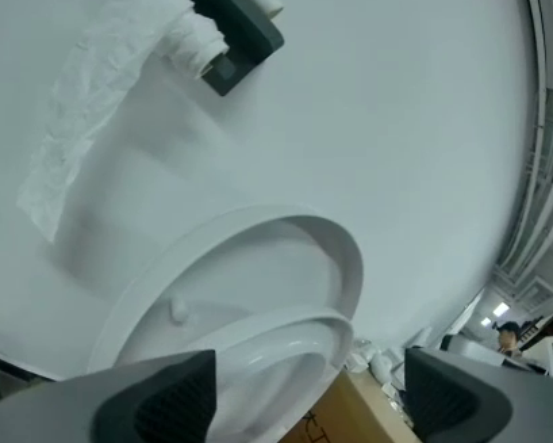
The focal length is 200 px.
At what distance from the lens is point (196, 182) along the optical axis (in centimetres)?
35.4

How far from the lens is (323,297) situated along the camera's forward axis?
1.009ft

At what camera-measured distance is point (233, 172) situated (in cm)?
36.9

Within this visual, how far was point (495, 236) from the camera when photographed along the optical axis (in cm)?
130.8

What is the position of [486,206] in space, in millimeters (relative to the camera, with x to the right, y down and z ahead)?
(1278, -151, 885)

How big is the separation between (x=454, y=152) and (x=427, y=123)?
22.8 centimetres

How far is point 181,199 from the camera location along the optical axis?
356 millimetres

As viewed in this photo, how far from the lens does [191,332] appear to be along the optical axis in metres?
0.201

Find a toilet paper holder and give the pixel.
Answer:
(234, 25)

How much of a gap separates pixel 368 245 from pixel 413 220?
216mm

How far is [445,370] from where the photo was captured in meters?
0.054

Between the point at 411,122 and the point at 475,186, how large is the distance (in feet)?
2.194

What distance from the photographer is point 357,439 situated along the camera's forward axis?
0.383 metres

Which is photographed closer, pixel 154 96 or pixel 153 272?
pixel 153 272

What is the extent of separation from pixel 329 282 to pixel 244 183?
0.764ft

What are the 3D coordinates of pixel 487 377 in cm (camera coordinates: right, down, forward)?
(8.2, 6.0, 4.0)

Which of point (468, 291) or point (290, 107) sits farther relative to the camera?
point (468, 291)

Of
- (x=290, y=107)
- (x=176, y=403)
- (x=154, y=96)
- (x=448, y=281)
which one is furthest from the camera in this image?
(x=448, y=281)
